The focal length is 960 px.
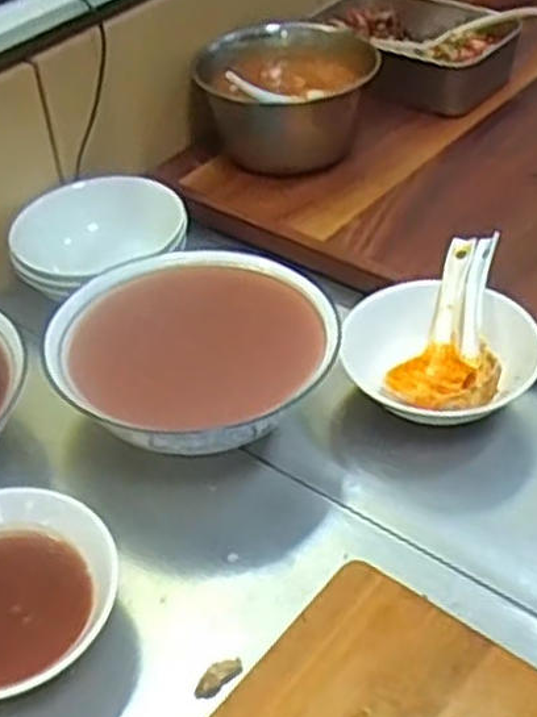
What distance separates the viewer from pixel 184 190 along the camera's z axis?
96.4cm

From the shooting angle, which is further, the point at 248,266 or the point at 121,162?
the point at 121,162

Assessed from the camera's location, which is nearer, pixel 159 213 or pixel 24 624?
pixel 24 624

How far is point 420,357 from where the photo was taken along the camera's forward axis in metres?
0.789

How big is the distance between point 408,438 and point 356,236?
0.785 ft

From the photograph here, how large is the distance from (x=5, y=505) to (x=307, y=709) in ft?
0.786

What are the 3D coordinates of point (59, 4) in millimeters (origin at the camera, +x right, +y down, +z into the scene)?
(-178, -302, 826)

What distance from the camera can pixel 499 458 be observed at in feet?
2.437

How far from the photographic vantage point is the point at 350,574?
630 millimetres

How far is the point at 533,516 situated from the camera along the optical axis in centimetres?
70.3

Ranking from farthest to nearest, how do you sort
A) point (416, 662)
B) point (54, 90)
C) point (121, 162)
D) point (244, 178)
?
1. point (121, 162)
2. point (244, 178)
3. point (54, 90)
4. point (416, 662)

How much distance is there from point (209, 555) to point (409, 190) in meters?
0.417

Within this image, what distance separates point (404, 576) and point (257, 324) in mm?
244

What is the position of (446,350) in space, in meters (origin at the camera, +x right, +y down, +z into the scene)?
(0.147, -0.006, 0.788)

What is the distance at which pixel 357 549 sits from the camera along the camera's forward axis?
0.673m

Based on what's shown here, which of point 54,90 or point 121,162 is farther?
point 121,162

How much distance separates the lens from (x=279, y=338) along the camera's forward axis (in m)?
0.776

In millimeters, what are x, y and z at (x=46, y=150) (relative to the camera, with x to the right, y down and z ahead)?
(-205, -192, 893)

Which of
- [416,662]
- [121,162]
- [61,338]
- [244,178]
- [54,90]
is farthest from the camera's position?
[121,162]

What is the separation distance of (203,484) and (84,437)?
0.318ft

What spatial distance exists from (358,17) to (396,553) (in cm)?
73.8

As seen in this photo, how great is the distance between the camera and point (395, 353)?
0.805 metres

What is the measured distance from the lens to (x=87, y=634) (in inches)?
24.21
